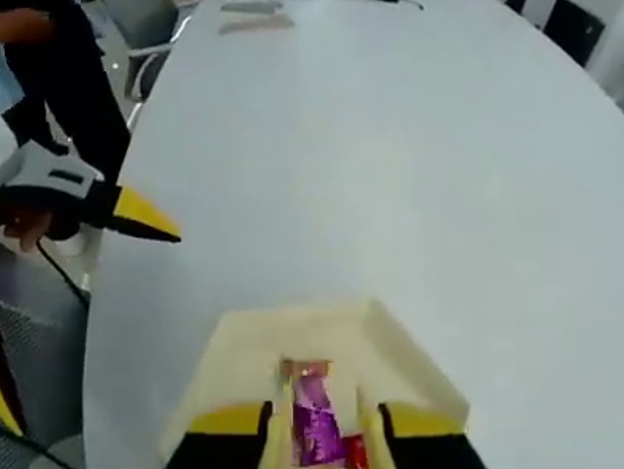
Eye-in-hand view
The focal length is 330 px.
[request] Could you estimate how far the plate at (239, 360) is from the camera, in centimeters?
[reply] Approximately 23.3 cm
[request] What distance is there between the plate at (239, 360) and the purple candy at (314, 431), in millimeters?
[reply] Approximately 77 mm
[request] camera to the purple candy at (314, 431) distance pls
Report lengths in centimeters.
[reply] Approximately 19.5 cm
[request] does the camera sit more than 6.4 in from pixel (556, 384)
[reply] Yes
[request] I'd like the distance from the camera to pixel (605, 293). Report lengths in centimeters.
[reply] Approximately 29.0 cm
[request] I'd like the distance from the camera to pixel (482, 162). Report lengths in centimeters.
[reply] Approximately 38.7 cm
